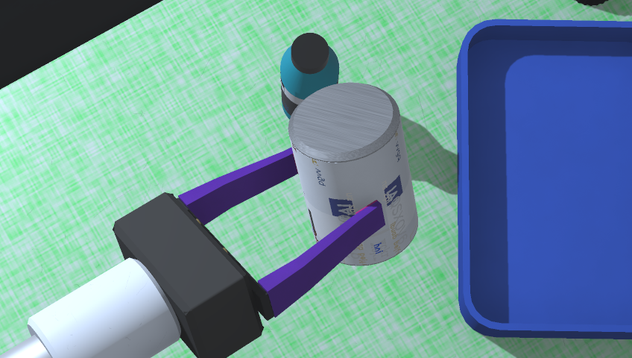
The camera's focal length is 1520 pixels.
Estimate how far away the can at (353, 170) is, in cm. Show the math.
True span ≈ 12.6 cm
Opposite edges: (336, 84), (372, 264)
Apparent span = √((372 − 336)² + (264 − 84)²) = 184 px
Distance = focal length × true span ÷ apparent span = 1520 × 12.6 ÷ 184 = 104.1 cm
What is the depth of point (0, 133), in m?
1.312
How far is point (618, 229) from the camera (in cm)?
129.3
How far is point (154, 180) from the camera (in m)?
1.303
